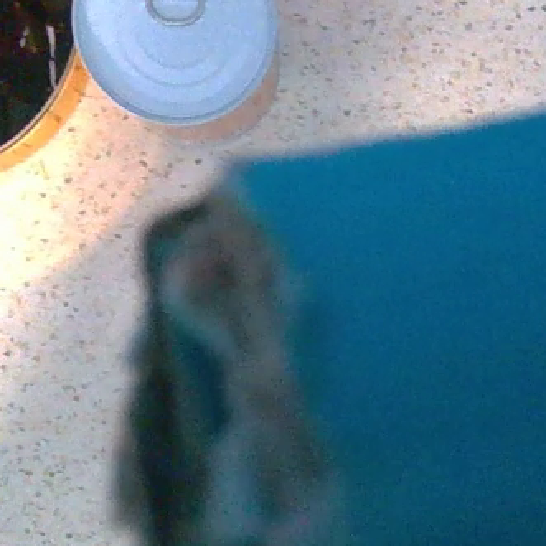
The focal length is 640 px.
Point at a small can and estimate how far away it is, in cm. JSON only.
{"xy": [172, 4], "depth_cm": 23.9}
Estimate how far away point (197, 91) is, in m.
0.243
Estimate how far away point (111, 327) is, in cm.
30.8
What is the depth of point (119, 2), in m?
0.237
